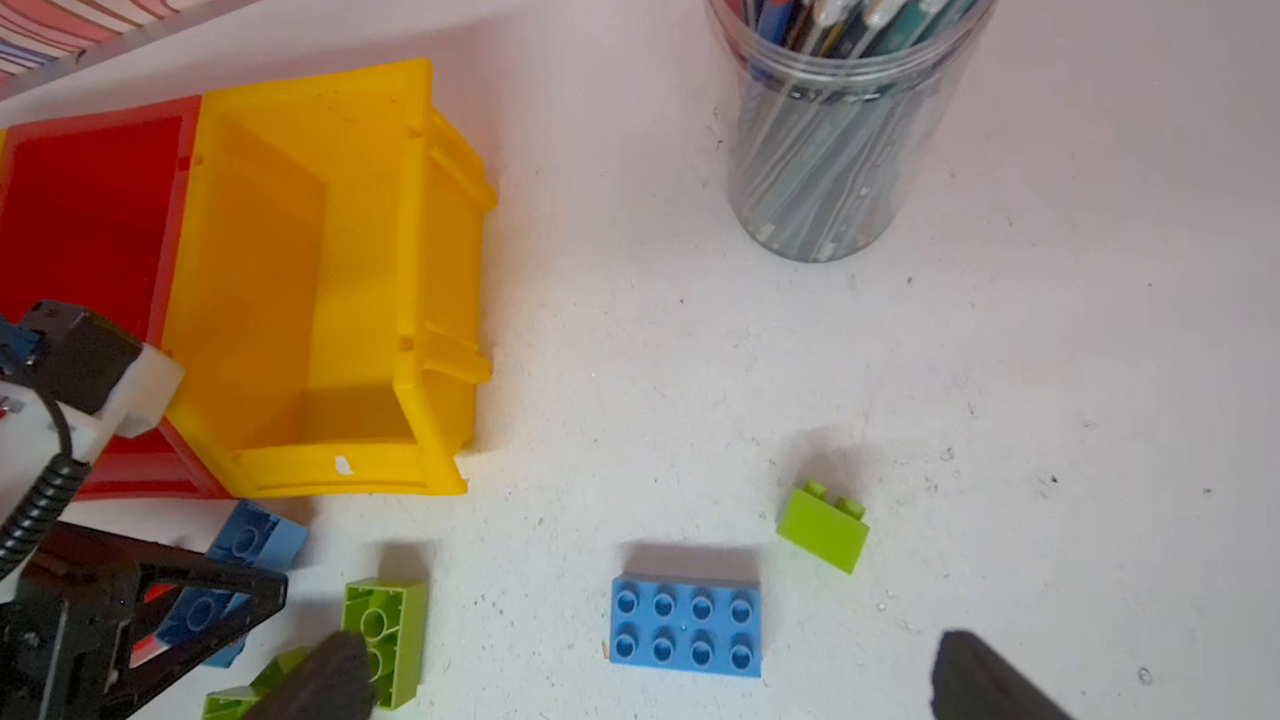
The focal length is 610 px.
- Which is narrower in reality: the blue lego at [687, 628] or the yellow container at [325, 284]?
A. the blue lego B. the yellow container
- A
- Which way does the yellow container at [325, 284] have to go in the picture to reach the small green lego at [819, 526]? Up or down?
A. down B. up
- A
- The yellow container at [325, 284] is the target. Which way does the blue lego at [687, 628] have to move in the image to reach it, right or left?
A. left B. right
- A
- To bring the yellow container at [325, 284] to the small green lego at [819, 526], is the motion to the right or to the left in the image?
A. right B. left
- A
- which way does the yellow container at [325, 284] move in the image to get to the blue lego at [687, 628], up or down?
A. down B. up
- A
